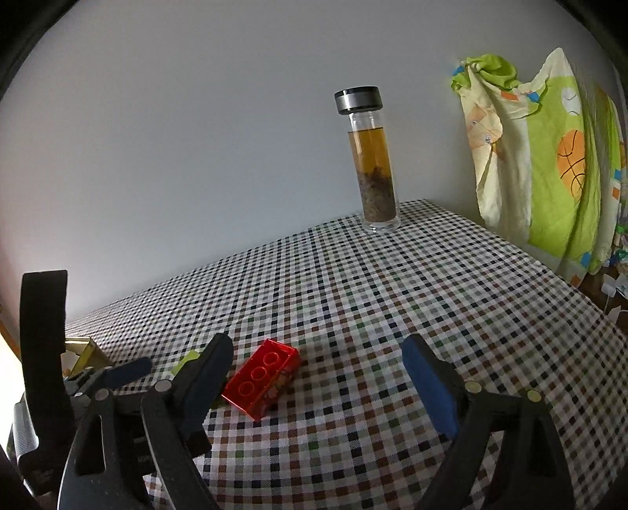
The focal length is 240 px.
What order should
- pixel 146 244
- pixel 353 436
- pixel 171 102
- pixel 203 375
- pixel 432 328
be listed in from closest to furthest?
pixel 203 375, pixel 353 436, pixel 432 328, pixel 171 102, pixel 146 244

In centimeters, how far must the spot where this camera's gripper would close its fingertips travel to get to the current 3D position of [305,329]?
9.9

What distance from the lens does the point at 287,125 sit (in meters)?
0.339

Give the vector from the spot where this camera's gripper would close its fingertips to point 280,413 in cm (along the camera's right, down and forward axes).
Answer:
(-2.8, 7.0, 2.5)

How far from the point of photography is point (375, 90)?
0.824 feet

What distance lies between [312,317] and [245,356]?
0.253 ft

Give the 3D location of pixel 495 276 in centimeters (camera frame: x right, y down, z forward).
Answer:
(19.5, 0.8, 20.9)

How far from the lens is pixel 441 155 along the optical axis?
40.0cm

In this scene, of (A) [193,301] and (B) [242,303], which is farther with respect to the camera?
(A) [193,301]

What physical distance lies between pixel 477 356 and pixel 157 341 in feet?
1.146

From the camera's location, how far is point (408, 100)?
0.341 m

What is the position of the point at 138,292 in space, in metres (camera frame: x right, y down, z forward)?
(-0.374, 0.048, 0.402)

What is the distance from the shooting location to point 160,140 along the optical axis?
301 millimetres

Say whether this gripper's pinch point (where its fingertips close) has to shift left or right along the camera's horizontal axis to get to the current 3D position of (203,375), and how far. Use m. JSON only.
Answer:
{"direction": "left", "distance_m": 0.045}

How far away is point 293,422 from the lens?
0.145m

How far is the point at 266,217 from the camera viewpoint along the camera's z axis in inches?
16.06

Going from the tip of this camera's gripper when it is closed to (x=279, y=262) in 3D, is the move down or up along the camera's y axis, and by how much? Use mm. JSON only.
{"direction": "up", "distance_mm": 48}

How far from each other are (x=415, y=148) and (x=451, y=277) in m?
0.290

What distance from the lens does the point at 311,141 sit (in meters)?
0.359

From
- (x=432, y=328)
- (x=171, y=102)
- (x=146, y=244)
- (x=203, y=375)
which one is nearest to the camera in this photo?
(x=203, y=375)

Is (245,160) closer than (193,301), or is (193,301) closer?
(193,301)

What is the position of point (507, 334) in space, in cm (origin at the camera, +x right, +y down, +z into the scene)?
(16.0, 5.4, 15.0)

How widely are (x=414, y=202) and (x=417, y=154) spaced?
0.096m

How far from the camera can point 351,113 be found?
0.276 metres

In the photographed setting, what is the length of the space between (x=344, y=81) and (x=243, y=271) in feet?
1.182

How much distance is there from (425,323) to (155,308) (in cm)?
38.6

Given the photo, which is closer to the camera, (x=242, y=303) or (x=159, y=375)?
(x=159, y=375)
